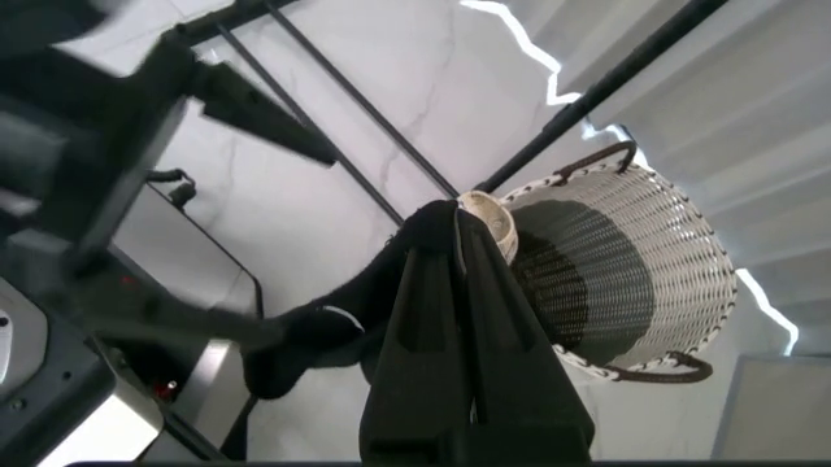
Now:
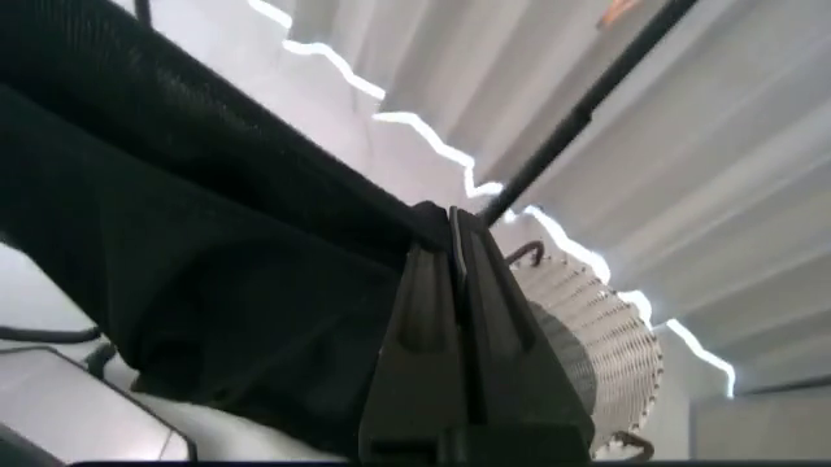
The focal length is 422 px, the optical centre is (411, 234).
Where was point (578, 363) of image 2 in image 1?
[639, 287]
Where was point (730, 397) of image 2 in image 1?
[787, 356]
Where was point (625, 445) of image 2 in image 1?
[679, 364]
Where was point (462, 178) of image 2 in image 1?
[546, 85]
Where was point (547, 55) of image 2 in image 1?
out of view
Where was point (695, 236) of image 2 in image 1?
[802, 181]
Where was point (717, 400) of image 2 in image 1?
[771, 356]
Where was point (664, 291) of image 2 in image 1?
[744, 236]
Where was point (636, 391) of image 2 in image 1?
[700, 319]
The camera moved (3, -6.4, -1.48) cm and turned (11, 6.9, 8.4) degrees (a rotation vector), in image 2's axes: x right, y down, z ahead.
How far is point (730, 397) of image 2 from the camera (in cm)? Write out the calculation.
Same point in image 1: (787, 356)
Lens distortion: too large to triangulate
Depth ≈ 134.0 cm
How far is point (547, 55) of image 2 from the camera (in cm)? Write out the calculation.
Same point in image 1: out of view, so can't triangulate
Depth ≈ 112.2 cm
